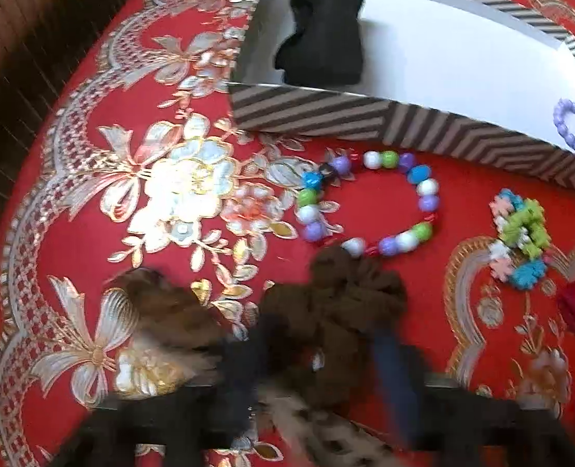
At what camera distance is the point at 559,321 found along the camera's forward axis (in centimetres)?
13.0

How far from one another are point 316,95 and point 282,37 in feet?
0.351

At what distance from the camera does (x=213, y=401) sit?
7.3cm

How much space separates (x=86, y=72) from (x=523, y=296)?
1.185ft

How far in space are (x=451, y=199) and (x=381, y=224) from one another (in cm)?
4.6

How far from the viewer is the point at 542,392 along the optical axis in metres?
0.116

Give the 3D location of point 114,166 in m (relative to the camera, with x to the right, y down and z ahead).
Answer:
(-0.106, -0.041, 0.173)

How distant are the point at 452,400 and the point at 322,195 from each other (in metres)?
0.115

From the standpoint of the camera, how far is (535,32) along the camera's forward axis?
0.227 meters

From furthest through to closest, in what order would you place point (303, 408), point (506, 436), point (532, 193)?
1. point (532, 193)
2. point (303, 408)
3. point (506, 436)

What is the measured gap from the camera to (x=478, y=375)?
12.5 centimetres

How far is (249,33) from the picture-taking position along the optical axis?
16.4 centimetres

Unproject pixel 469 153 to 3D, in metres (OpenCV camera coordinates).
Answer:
(0.101, -0.047, 0.155)

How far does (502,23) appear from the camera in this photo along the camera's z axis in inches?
9.29

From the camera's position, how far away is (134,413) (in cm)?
6.7

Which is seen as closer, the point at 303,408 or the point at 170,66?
the point at 303,408

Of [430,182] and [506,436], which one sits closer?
[506,436]

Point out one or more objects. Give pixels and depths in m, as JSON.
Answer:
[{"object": "brown scrunchie", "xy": [334, 305], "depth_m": 0.127}]
